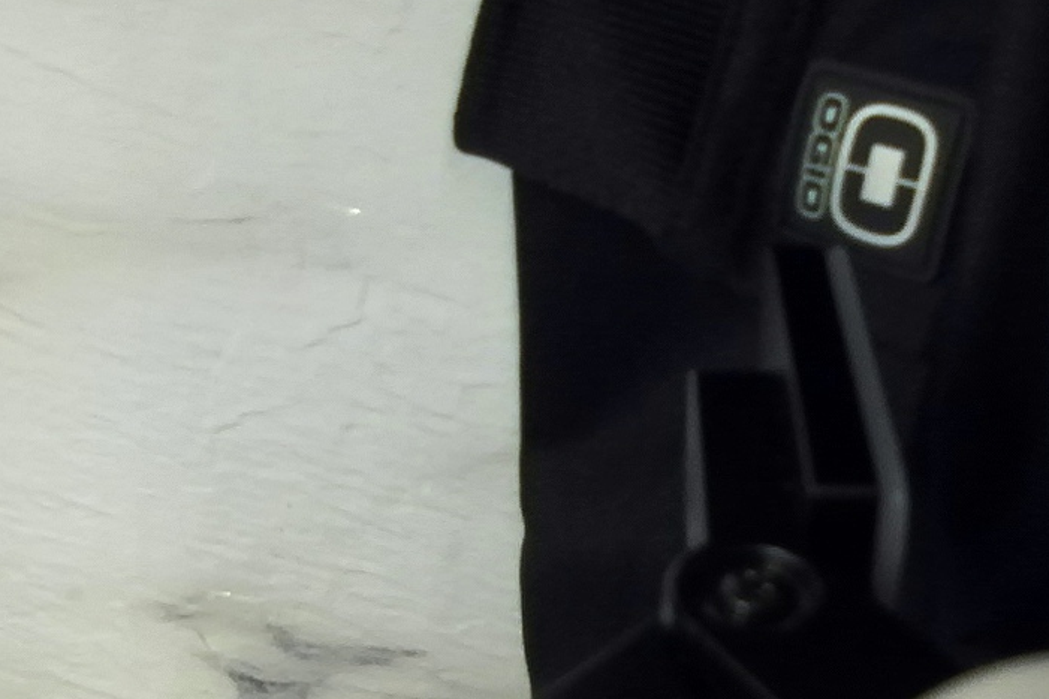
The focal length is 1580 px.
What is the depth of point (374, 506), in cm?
25.2
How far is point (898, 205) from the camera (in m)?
0.185
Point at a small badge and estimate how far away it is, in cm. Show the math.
Position in the image: (876, 136)
Endpoints: (792, 151), (951, 188)
Size in pixels = √((951 − 792)² + (188 − 151)²) = 163 px
Physical size ≈ 1.9 cm
Depth = focal length × physical size ÷ size in pixels = 1580 × 1.9 ÷ 163 = 18.4 cm
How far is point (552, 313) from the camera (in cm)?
21.4
